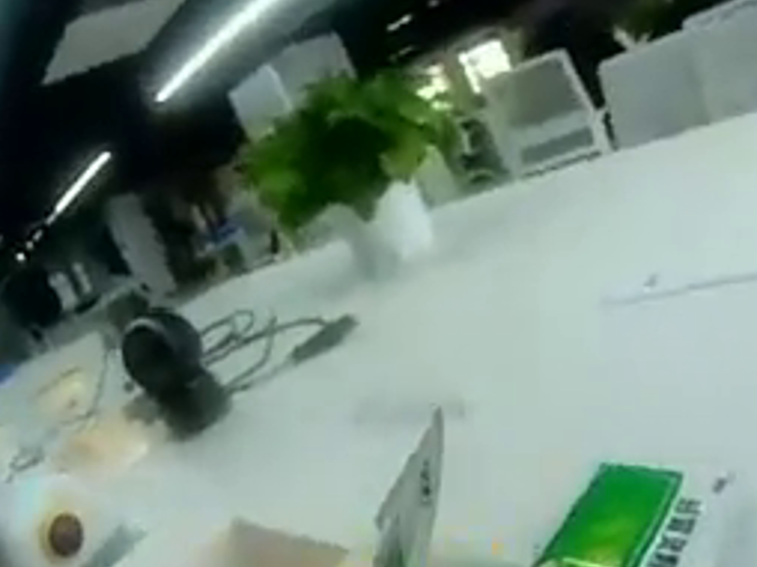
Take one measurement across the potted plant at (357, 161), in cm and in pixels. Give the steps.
Physical span ≈ 29.0 cm
Opposite edges: (300, 104), (430, 235)
Apparent span = √((430 − 300)² + (235 − 104)²) = 185 px
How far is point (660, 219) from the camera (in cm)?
62.6
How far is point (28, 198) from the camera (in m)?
4.637
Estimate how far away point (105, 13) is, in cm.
318.5
